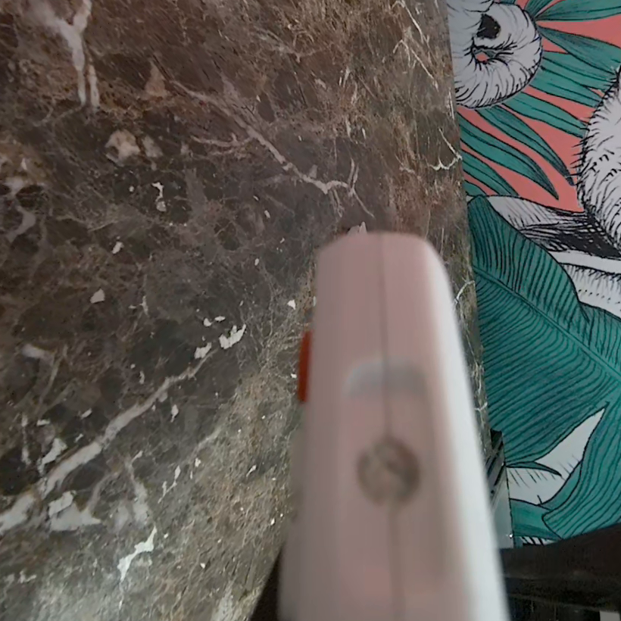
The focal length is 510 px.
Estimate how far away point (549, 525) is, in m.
0.789
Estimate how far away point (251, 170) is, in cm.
29.2
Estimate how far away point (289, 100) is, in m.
0.338
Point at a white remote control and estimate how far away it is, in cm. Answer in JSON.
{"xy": [366, 586], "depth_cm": 5.3}
